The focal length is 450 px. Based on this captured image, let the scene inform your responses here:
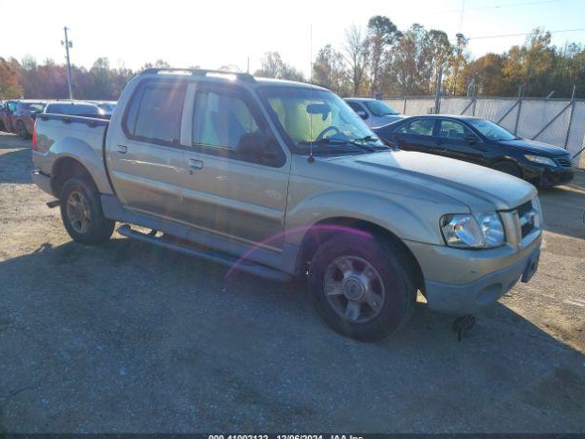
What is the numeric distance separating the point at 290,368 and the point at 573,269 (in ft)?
12.9

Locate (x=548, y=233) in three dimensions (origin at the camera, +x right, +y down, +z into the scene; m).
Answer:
(3.85, 0.21, 6.79)

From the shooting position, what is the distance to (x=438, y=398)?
116 inches

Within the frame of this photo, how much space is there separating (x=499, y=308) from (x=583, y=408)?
1.42m

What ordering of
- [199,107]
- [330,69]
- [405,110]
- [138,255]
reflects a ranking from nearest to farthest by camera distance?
[199,107] < [138,255] < [405,110] < [330,69]

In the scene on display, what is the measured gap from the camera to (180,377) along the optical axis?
119 inches

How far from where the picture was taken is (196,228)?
441cm

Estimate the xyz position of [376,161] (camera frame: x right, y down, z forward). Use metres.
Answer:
(0.69, -0.48, 3.70)

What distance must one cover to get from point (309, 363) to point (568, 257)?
4.19 m

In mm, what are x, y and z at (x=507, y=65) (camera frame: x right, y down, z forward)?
(24455, -17536, 51442)

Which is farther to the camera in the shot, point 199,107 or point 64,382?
point 199,107

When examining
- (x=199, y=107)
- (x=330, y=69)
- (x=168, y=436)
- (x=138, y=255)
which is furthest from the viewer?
(x=330, y=69)

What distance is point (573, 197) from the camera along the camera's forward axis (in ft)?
31.8

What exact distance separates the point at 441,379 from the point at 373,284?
31.3 inches

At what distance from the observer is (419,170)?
354cm

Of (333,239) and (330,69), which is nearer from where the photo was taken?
(333,239)

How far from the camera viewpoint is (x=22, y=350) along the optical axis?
10.7ft

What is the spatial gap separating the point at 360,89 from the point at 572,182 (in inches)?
2060

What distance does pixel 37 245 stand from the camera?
558 cm

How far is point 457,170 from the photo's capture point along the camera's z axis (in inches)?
147

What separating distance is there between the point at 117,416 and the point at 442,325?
265 cm

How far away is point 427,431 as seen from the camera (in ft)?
8.61
